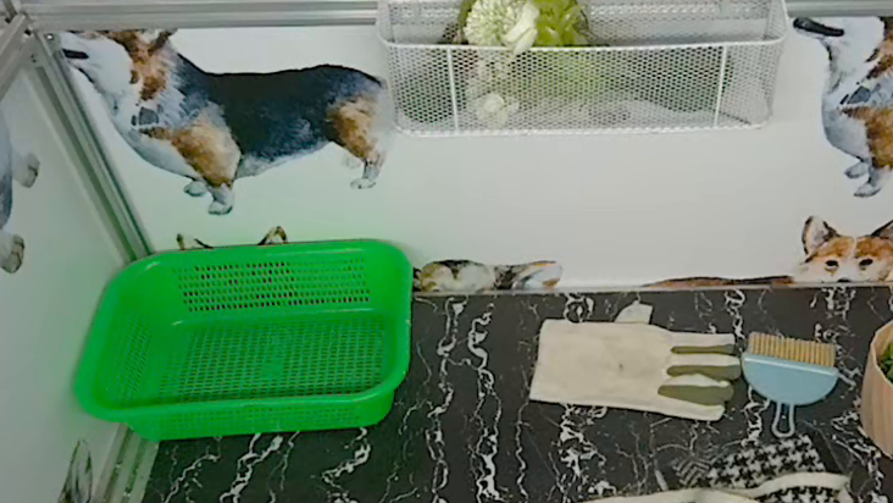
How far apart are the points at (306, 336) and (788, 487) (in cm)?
63.7
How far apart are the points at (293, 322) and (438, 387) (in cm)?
22.9
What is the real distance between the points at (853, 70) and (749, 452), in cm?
45.3
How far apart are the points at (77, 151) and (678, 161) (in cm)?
70.6
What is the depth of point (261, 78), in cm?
103.8
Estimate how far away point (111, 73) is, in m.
1.02
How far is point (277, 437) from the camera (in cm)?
109.7
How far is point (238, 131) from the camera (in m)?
1.08
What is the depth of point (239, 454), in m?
1.08
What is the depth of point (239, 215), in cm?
116.9
